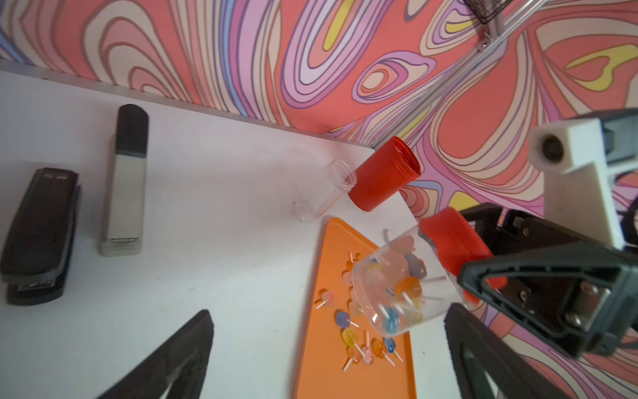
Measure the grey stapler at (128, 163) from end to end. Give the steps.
Real size ≈ 15.2 cm
Edge pixels: (120, 255), (134, 105)
Apparent size = √((134 − 120)² + (255 − 105)²) = 151 px
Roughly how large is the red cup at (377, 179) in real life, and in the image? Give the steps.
Real size ≈ 18.6 cm
Edge pixels: (353, 201), (411, 151)
Apparent size = √((411 − 353)² + (201 − 151)²) = 77 px
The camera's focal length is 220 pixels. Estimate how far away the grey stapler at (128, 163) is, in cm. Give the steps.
Distance = focal length × real size ÷ apparent size = 220 × 15.2 ÷ 151 = 22.1 cm
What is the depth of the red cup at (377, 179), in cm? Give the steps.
Distance = focal length × real size ÷ apparent size = 220 × 18.6 ÷ 77 = 53.1 cm
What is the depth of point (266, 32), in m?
0.38
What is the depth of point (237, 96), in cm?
44.4
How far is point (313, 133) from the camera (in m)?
0.63
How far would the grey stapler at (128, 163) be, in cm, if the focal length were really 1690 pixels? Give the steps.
Distance = focal length × real size ÷ apparent size = 1690 × 15.2 ÷ 151 = 170.1 cm
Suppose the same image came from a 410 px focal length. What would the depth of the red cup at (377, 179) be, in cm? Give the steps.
Distance = focal length × real size ÷ apparent size = 410 × 18.6 ÷ 77 = 99.0 cm
